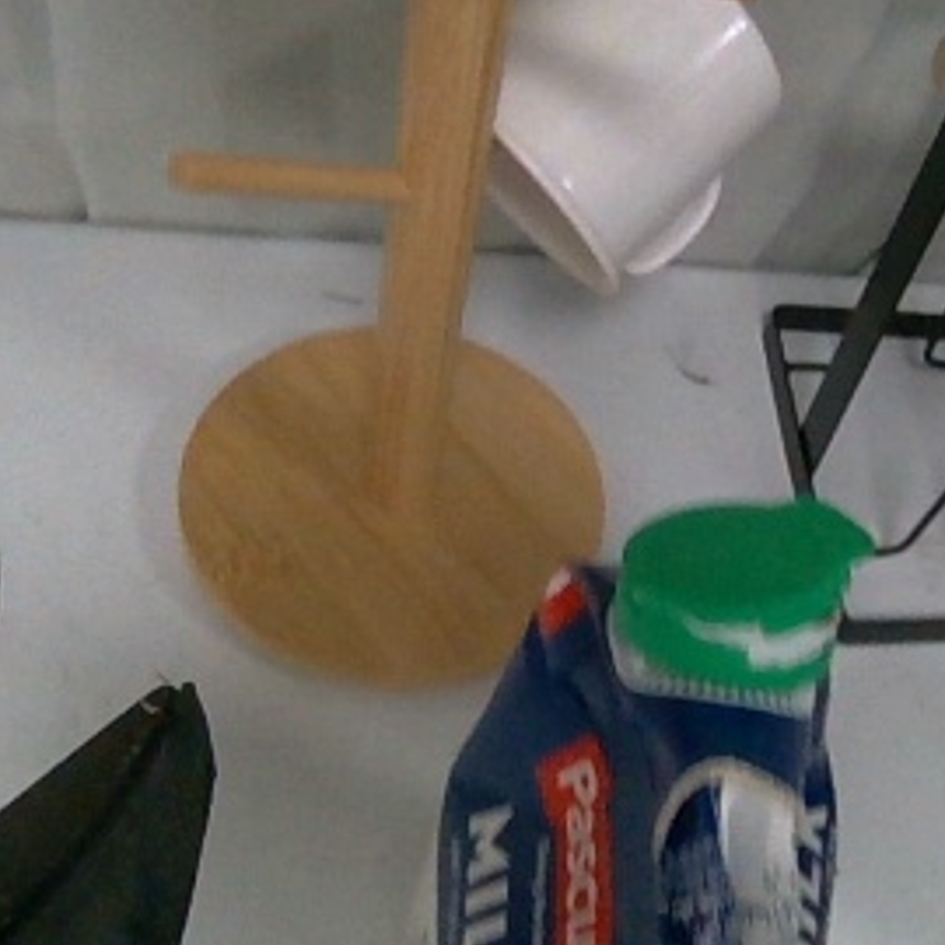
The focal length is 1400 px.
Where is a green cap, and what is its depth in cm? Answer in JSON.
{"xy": [736, 586], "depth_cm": 18.3}
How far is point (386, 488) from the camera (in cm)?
40.5
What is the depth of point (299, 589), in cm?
39.3
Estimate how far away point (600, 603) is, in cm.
20.7
